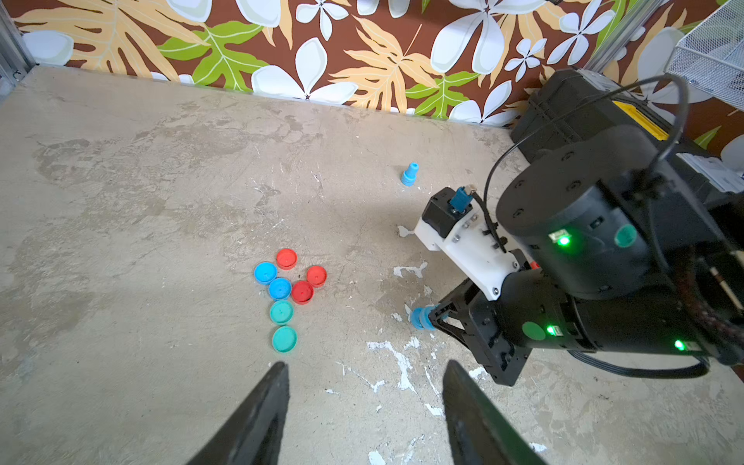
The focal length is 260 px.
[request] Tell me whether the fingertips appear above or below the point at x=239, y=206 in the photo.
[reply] below
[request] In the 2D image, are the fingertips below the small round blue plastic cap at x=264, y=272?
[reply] yes
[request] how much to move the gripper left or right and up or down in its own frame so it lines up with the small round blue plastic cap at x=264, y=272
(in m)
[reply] 0.128 m left / 0.102 m down
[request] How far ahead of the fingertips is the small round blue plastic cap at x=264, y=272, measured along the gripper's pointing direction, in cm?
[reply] 20.2 cm
